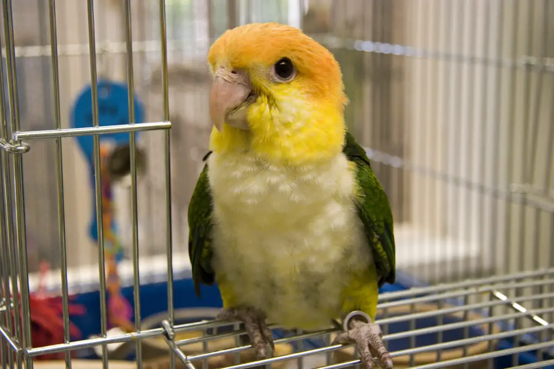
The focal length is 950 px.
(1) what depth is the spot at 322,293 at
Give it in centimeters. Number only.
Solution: 55.0
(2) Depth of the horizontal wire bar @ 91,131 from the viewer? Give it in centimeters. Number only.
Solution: 48.6
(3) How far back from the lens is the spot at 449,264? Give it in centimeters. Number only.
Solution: 99.0
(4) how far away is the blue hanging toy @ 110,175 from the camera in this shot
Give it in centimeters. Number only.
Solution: 80.5
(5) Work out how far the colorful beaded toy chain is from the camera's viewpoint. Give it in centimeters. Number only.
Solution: 80.6
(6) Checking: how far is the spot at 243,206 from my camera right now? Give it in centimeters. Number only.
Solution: 51.7
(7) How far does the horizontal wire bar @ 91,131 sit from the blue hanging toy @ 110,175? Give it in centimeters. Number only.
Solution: 32.3
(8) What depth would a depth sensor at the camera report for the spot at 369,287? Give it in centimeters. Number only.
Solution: 56.1
